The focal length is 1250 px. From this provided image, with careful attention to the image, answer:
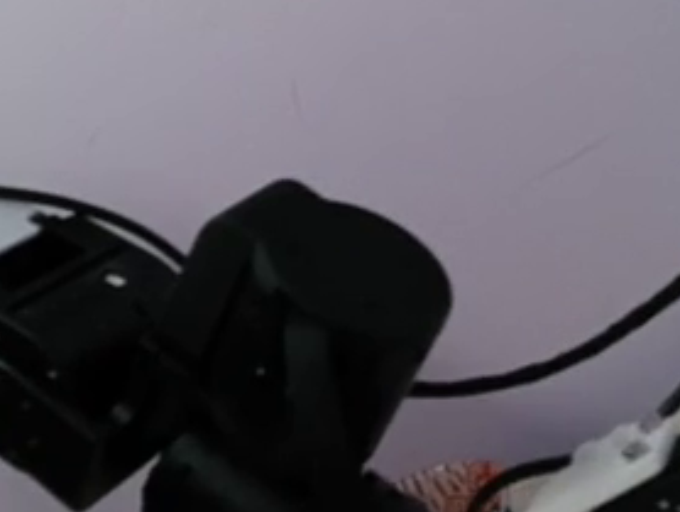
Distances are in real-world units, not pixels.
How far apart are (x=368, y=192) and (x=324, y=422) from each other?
0.523 metres

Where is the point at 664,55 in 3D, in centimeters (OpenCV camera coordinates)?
(23.3, -14.4, 88.0)

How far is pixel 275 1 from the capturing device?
2.724 ft

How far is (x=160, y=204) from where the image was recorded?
2.717 ft

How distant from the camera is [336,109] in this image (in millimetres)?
843

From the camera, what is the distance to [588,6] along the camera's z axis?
86.7 cm

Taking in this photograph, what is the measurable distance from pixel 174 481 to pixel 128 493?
1.604ft

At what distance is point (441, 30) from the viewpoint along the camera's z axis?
851 millimetres

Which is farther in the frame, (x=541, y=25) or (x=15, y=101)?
(x=541, y=25)

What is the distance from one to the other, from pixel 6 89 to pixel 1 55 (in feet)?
0.075

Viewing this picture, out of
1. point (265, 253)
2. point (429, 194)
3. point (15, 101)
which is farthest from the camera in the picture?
point (429, 194)

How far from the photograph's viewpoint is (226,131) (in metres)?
0.832

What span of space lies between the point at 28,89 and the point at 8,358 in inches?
18.31

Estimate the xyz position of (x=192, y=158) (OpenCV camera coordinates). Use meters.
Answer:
(-0.099, -0.065, 0.829)

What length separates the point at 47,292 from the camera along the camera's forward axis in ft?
1.286

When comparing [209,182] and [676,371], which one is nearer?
[209,182]

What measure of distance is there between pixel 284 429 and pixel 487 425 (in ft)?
1.812

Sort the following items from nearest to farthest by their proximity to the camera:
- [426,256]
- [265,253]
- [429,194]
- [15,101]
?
[265,253]
[426,256]
[15,101]
[429,194]

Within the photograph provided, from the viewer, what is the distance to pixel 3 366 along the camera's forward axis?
0.375 meters

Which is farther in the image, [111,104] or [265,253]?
[111,104]

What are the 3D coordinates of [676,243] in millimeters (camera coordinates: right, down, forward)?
(244, -9, 891)

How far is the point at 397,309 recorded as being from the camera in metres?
0.333

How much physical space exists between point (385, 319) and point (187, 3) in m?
0.538
